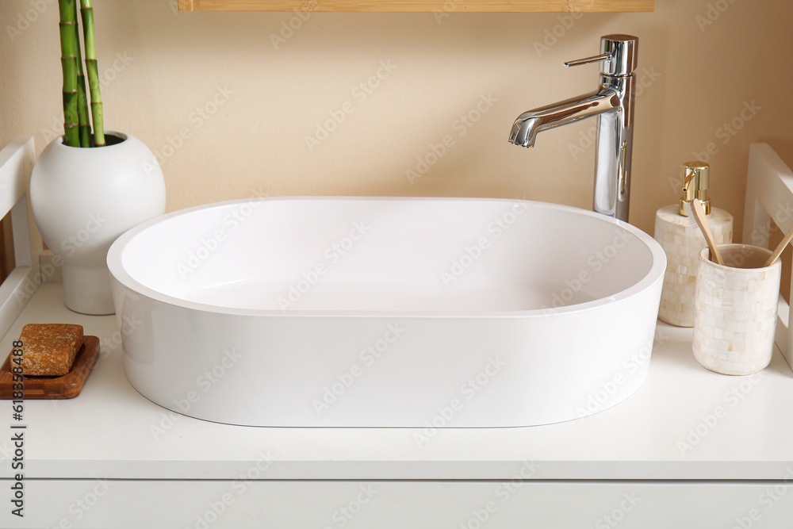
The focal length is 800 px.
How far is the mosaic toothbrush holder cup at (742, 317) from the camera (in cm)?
86.1
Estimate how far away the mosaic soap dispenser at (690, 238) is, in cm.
96.4
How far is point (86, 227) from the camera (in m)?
0.969
